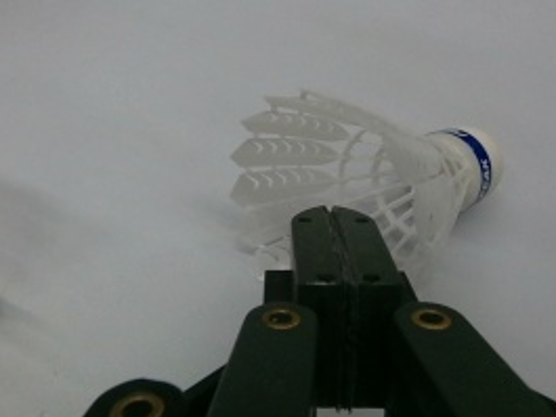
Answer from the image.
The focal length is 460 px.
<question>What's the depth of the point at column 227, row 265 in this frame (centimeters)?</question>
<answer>13.5</answer>
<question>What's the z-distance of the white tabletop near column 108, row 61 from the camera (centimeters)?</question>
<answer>18.5</answer>
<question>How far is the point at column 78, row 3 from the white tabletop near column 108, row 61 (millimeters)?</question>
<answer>46</answer>
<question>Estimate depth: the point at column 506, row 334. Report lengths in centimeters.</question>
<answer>12.5</answer>
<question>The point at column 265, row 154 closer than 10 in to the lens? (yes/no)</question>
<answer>yes</answer>
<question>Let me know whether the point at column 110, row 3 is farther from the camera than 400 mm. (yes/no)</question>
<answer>no</answer>
